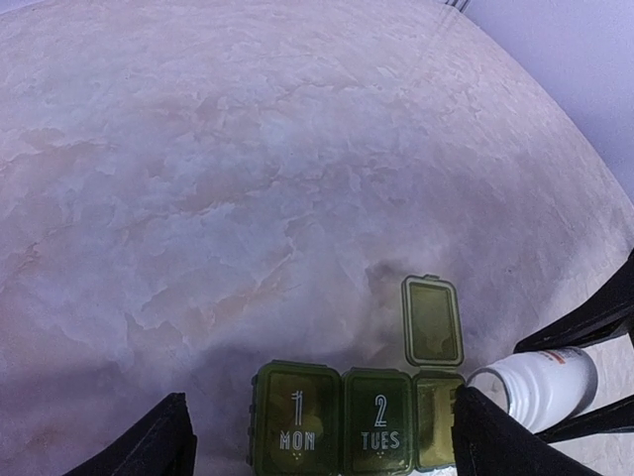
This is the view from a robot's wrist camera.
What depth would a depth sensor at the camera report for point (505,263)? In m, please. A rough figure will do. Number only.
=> 0.21
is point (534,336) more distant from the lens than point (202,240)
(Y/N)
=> N.
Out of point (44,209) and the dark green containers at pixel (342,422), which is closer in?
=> dark green containers at pixel (342,422)
